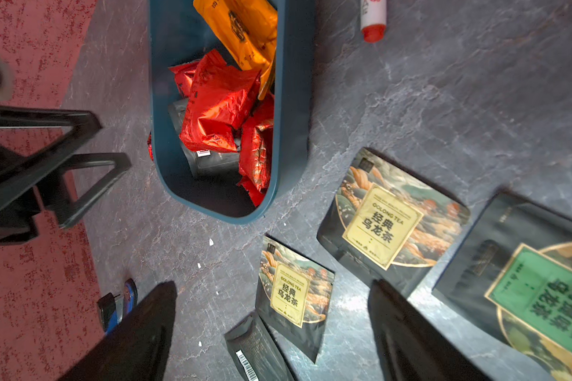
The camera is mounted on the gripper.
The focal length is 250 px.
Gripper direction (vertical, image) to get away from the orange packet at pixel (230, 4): down.
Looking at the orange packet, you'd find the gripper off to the right in this shot.
